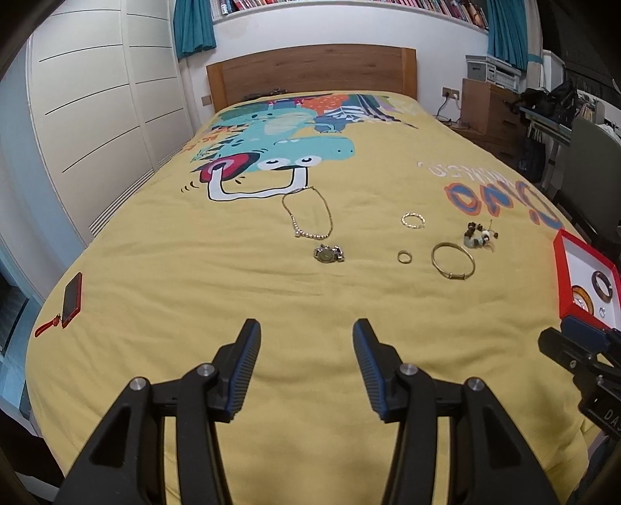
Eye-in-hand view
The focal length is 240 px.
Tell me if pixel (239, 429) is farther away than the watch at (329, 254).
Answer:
no
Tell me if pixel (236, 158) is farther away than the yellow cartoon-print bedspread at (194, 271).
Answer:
yes
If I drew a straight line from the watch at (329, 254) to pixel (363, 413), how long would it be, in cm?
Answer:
approx. 20.7 cm
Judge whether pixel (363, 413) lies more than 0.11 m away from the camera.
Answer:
yes
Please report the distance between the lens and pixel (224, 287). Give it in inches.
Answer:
approx. 11.9 in
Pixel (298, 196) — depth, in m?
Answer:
approx. 0.436 m
